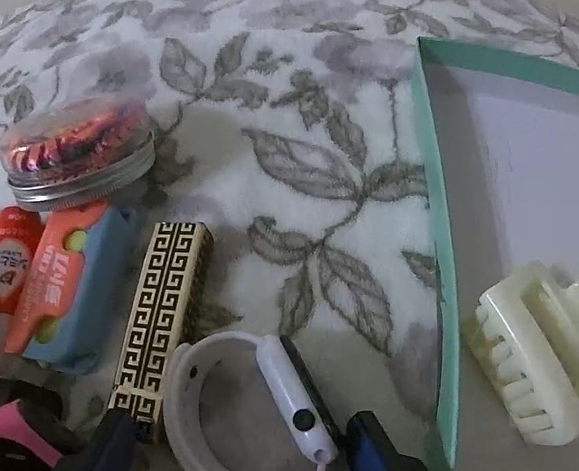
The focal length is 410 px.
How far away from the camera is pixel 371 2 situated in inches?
9.79

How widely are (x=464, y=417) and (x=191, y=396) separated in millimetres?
88

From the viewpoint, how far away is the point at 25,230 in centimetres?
15.3

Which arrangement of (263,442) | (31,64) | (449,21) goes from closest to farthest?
(263,442) < (449,21) < (31,64)

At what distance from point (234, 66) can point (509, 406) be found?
20.5cm

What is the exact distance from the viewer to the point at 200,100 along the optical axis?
0.204 m

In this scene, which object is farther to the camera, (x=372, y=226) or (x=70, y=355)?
(x=372, y=226)

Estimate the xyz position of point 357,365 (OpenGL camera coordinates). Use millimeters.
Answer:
(23, -42, -130)

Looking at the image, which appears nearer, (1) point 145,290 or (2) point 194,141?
(1) point 145,290

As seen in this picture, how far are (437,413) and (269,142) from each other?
13.0 centimetres

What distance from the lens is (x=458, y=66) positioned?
180mm

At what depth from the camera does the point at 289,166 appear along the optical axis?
0.175m

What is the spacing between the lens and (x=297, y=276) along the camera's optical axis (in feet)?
0.487

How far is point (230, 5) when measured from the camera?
0.852 feet

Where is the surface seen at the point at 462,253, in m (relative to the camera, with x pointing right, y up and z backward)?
(0.065, -0.005, -0.145)

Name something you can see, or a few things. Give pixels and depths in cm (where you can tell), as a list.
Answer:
- lidded jar (81, 153): 14.1 cm
- gold-patterned case (164, 317): 12.9 cm
- white smartwatch (262, 425): 12.1 cm
- teal tray (441, 235)

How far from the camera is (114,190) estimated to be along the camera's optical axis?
0.156m

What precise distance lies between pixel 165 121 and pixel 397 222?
0.404 ft
